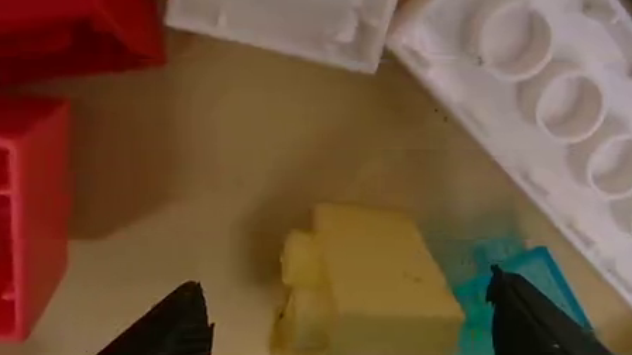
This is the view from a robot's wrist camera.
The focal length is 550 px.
Getting the fingertips onto the white block at pixel (519, 37) requires moving 0.027 meters right, 0.045 meters up and 0.013 meters forward.
